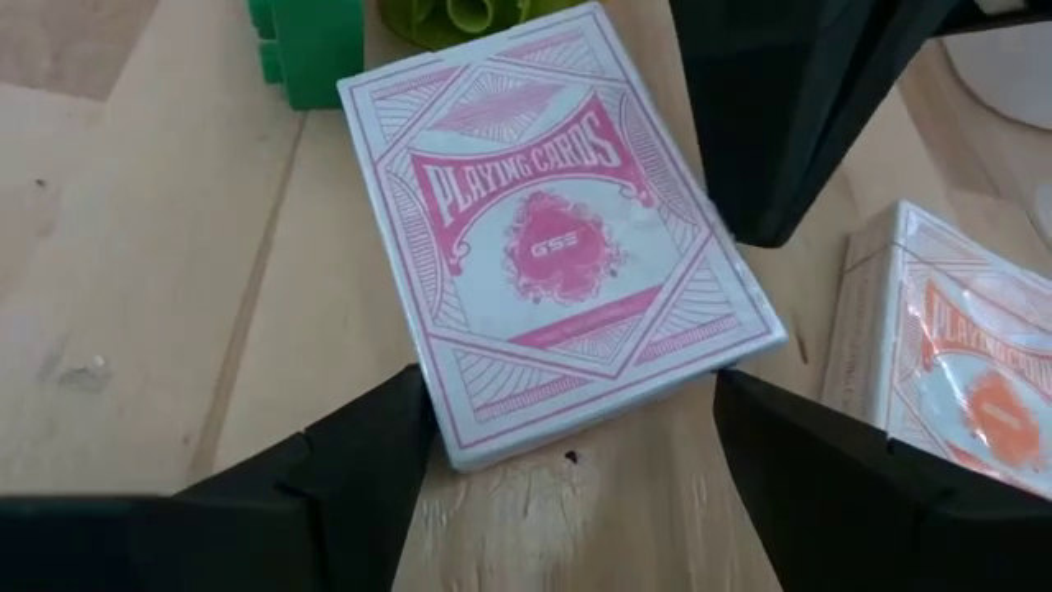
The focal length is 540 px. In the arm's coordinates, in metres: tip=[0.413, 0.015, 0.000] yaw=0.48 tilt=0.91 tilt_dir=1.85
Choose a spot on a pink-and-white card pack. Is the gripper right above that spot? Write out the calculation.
Pink-and-white card pack: at (559, 247)
Spot straight below the gripper: (578, 389)
Offset right in the picture ≈ -0.007 m
Offset up in the picture ≈ 0.025 m
Picture right, in the arm's axes = (cos(yaw), sin(yaw)) = (cos(0.48), sin(0.48)) = (0.887, 0.462)
Picture up, in the arm's axes = (-sin(yaw), cos(yaw)) = (-0.462, 0.887)
Move = offset right * picture right + offset up * picture up = -0.007 * (0.887, 0.462) + 0.025 * (-0.462, 0.887) = (-0.018, 0.019) m
Target = tip + move = (0.413, 0.015) + (-0.018, 0.019) = (0.395, 0.034) m
Distance to move = sqrt((-0.018)^2 + 0.019^2) = 0.026 m
Lined up (within 0.02 m)? 0.026 >= 0.02, so no
